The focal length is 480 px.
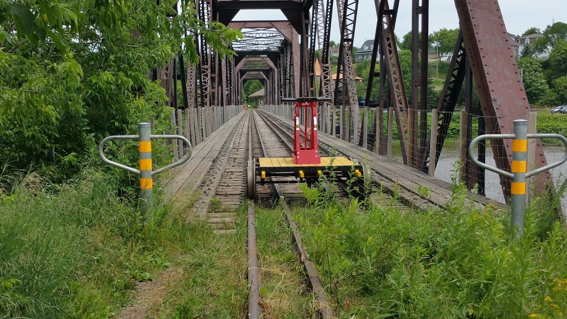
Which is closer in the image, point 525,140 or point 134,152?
point 525,140

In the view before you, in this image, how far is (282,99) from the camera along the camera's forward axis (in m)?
7.60

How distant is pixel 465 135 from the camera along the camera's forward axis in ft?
25.8

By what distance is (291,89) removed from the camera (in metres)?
43.9

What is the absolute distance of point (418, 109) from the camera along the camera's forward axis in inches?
402

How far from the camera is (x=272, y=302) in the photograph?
11.3 feet

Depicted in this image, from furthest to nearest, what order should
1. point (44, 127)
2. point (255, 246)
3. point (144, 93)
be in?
point (144, 93) → point (44, 127) → point (255, 246)

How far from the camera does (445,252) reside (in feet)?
12.2

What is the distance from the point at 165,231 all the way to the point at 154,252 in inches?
16.2

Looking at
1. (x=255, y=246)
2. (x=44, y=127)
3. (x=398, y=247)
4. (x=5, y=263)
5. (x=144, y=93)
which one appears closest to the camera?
(x=5, y=263)

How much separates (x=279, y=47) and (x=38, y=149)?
5744cm

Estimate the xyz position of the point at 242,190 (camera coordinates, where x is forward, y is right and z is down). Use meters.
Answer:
(8.36, -0.70, 0.54)

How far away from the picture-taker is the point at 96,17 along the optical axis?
12.1ft

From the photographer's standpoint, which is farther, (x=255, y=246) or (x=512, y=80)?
(x=512, y=80)

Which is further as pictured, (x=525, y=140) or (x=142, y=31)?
(x=142, y=31)

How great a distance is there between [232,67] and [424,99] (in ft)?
171

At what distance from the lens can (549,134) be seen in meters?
4.29

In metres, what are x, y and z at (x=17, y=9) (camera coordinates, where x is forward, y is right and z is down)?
(2.09, -1.14, -0.65)

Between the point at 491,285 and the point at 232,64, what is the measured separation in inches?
2264

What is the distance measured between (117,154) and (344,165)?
3.07 metres

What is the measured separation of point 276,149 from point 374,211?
38.8 ft

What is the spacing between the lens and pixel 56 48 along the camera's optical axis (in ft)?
18.3

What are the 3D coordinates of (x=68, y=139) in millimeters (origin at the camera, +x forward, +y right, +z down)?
(6176, -2737, -258)
